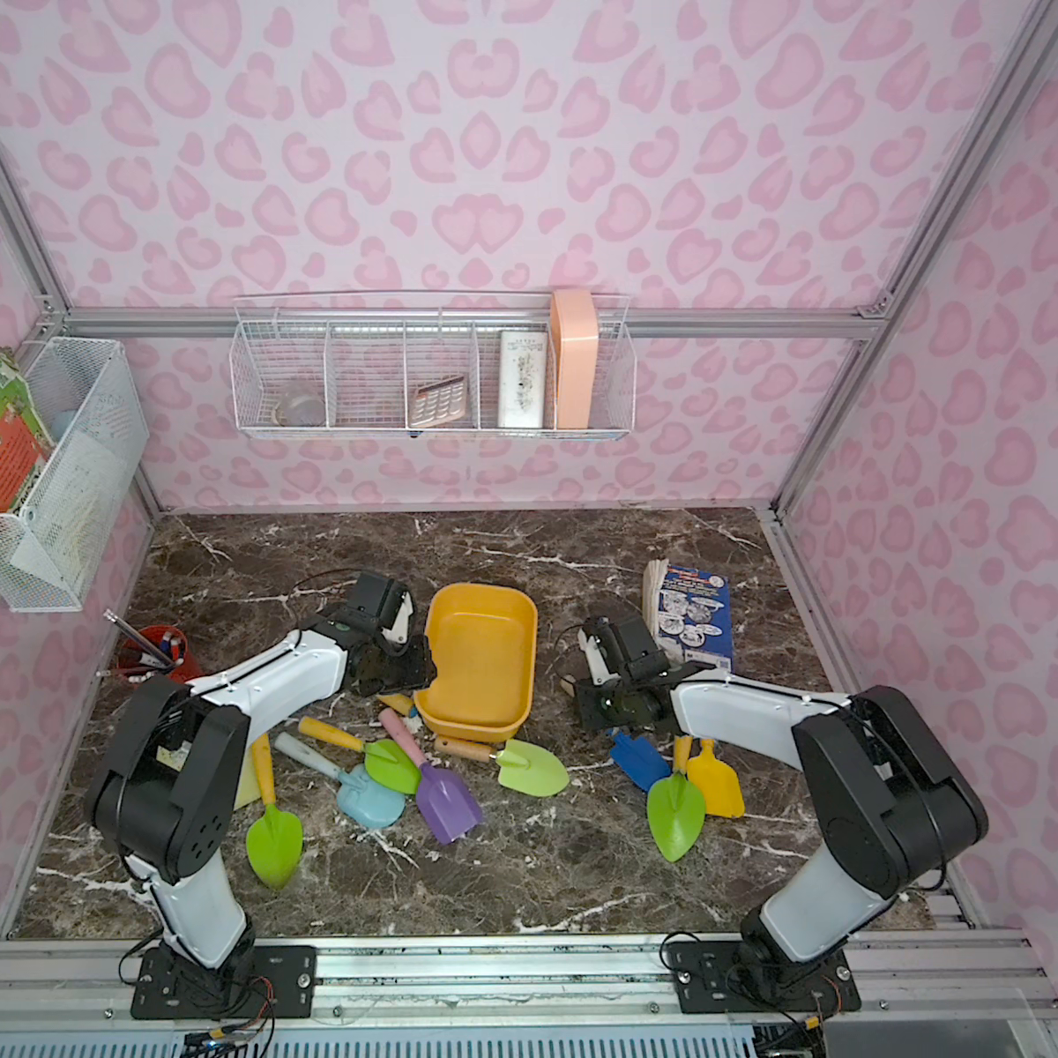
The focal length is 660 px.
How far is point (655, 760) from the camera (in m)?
0.91
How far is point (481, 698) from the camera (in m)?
0.97
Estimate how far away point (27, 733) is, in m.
0.92
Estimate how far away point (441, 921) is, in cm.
79.1
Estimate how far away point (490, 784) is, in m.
0.90
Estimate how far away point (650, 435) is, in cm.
115.5
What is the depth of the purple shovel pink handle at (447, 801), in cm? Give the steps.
True size ≈ 9.5 cm
Opposite edges: (430, 767), (464, 835)
Size in the image = √((464 − 430)² + (835 − 767)²) = 76 px
Distance = focal length × true size ÷ size in the image = 660 × 9.5 ÷ 76 = 82.5 cm
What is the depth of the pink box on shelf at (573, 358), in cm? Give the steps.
True size ≈ 18.4 cm
Opposite edges: (573, 288), (573, 429)
Size in the image = 429 − 288 = 141 px
Distance = focal length × true size ÷ size in the image = 660 × 18.4 ÷ 141 = 86.1 cm
